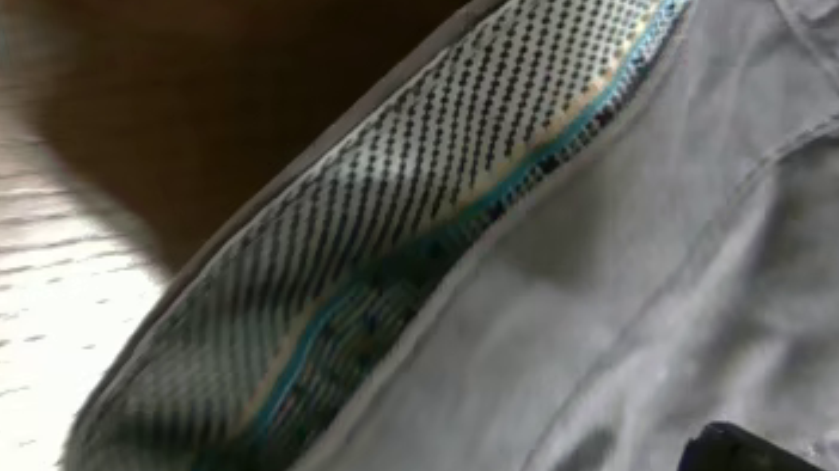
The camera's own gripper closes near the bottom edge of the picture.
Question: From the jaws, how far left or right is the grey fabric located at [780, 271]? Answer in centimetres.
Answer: From here, 9.6cm right.

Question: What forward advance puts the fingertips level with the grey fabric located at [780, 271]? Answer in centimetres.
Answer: 6.4cm more.

